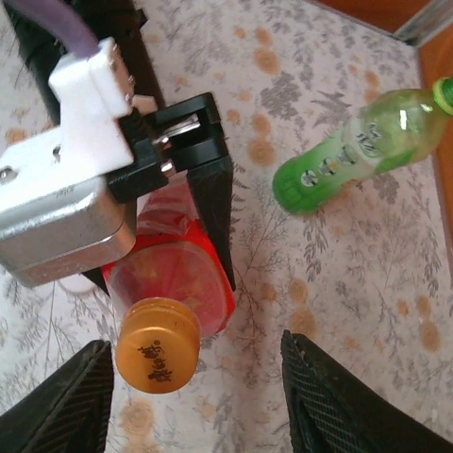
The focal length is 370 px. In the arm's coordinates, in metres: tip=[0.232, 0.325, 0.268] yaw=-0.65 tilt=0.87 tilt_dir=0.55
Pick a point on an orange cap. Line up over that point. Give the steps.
Orange cap: pixel (160, 339)
Where the gripper would land: (159, 353)
Error right in the picture: about -0.001 m
Error up in the picture: about 0.004 m
Picture right, in the arm's axes = (cos(yaw), sin(yaw)) = (cos(-0.65), sin(-0.65)) = (0.796, -0.605)
Picture up, in the arm's axes = (-sin(yaw), cos(yaw)) = (0.605, 0.796)
Move = error right * picture right + error up * picture up = -0.001 * (0.796, -0.605) + 0.004 * (0.605, 0.796) = (0.002, 0.004) m
Goal = tip + move = (0.232, 0.325) + (0.002, 0.004) = (0.234, 0.329) m
Length of the move = sqrt(0.002^2 + 0.004^2) = 0.004 m
Lined up to begin with (within 0.02 m)? 0.004 < 0.02, so yes
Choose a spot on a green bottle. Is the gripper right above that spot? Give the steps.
Green bottle: pixel (394, 131)
Where the gripper would land: (159, 353)
Error right in the picture: about 0.213 m
Error up in the picture: about 0.167 m
Picture right, in the arm's axes = (cos(yaw), sin(yaw)) = (cos(-0.65), sin(-0.65)) = (0.796, -0.605)
Picture up, in the arm's axes = (-sin(yaw), cos(yaw)) = (0.605, 0.796)
Move = error right * picture right + error up * picture up = 0.213 * (0.796, -0.605) + 0.167 * (0.605, 0.796) = (0.271, 0.004) m
Goal = tip + move = (0.232, 0.325) + (0.271, 0.004) = (0.503, 0.329) m
Length of the move = sqrt(0.271^2 + 0.004^2) = 0.271 m
Lined up (within 0.02 m)? 0.271 >= 0.02, so no
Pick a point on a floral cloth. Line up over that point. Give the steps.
Floral cloth: pixel (353, 276)
Where the gripper would land: (159, 353)
Error right in the picture: about 0.322 m
Error up in the picture: about 0.088 m
Picture right, in the arm's axes = (cos(yaw), sin(yaw)) = (cos(-0.65), sin(-0.65)) = (0.796, -0.605)
Picture up, in the arm's axes = (-sin(yaw), cos(yaw)) = (0.605, 0.796)
Move = error right * picture right + error up * picture up = 0.322 * (0.796, -0.605) + 0.088 * (0.605, 0.796) = (0.310, -0.125) m
Goal = tip + move = (0.232, 0.325) + (0.310, -0.125) = (0.542, 0.200) m
Length of the move = sqrt(0.310^2 + (-0.125)^2) = 0.334 m
Lined up to begin with (within 0.02 m)? 0.334 >= 0.02, so no
